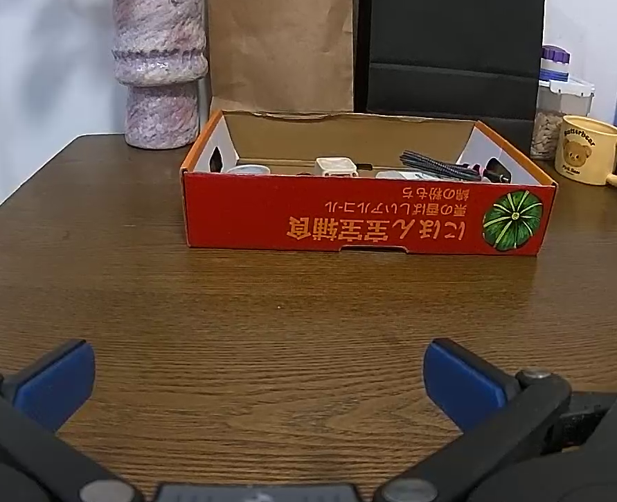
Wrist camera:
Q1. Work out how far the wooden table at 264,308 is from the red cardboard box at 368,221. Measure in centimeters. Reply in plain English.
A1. About 12.3 centimetres.

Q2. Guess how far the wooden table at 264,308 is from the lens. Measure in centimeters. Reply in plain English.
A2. I'd say 37.4 centimetres.

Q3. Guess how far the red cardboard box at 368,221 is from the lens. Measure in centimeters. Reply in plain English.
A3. Around 43.6 centimetres.

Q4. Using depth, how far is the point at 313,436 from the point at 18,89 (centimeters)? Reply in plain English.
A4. Roughly 77.5 centimetres.

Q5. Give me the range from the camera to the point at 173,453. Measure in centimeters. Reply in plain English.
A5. 25.0 centimetres.

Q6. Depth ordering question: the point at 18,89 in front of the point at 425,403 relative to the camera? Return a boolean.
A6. false

